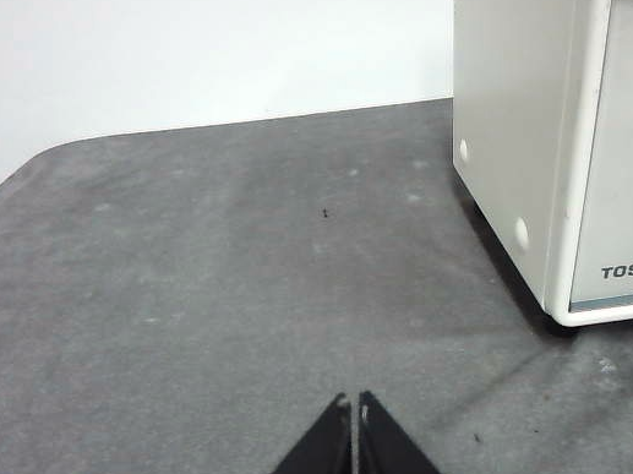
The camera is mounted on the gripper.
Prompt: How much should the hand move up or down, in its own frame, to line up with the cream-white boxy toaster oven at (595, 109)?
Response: 56 mm up

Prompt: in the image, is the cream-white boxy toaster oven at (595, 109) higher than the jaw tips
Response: yes

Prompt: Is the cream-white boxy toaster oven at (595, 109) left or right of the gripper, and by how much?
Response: 93 mm to the right

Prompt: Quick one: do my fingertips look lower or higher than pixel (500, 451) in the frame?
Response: higher

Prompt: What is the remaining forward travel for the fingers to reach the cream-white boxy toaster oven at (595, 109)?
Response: about 112 mm

